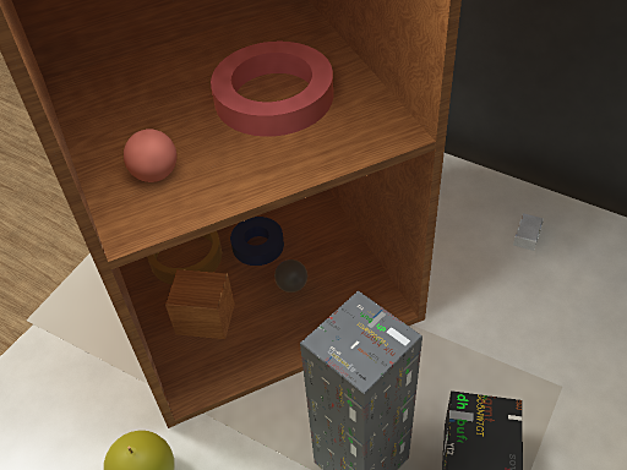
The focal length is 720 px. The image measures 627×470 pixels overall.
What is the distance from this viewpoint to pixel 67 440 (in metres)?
0.765

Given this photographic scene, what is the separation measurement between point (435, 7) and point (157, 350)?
1.608 ft

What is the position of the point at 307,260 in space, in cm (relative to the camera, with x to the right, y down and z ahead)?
(-0.7, 3.1, 90.2)

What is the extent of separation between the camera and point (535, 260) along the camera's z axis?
2.940 feet

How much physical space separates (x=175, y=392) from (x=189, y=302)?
0.099 meters

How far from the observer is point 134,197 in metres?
0.609

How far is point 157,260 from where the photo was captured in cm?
91.4

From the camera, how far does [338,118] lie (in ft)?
2.178

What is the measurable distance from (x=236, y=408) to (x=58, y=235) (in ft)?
3.935

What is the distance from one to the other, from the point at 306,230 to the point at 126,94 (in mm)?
317

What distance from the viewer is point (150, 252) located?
57.6cm

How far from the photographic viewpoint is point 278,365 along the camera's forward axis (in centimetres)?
80.3

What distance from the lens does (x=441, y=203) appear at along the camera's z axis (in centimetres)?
96.7

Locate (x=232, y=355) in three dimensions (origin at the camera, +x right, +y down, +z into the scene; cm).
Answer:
(-9.3, 13.7, 81.4)

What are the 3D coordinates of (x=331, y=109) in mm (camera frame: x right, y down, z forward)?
(16, -117, 673)

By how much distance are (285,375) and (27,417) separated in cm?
29.0

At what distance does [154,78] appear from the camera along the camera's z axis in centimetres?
72.0
